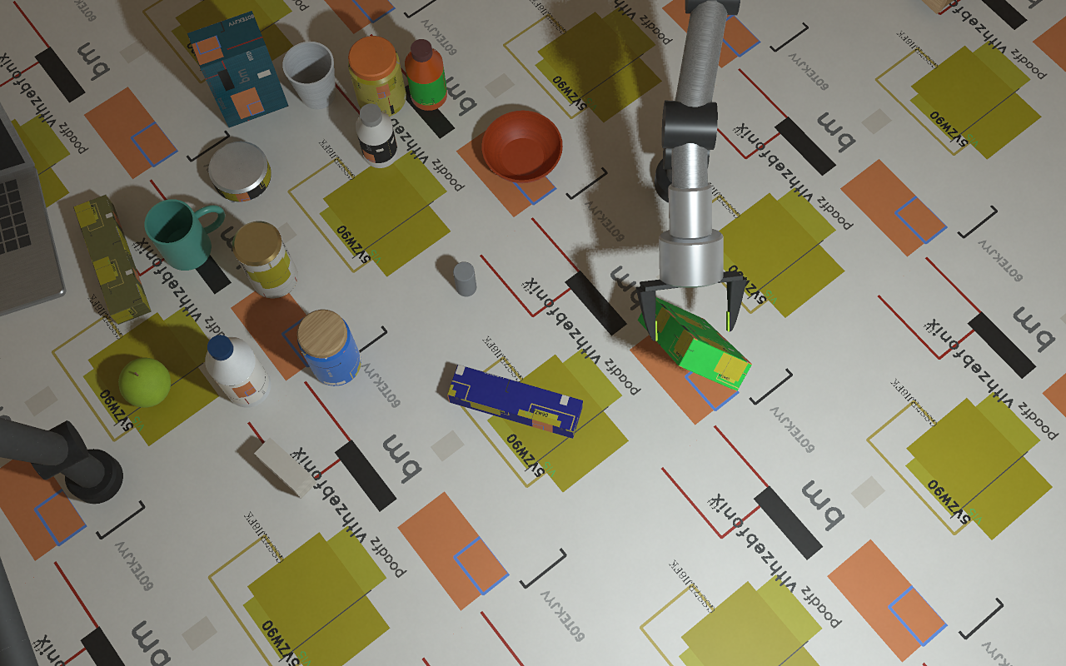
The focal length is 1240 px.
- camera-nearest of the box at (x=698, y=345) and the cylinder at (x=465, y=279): box
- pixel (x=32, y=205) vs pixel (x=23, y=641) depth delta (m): 0.70
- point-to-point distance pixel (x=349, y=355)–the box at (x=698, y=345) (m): 0.47
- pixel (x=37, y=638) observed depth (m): 1.59
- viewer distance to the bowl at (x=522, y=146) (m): 1.82
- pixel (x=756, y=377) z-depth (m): 1.70
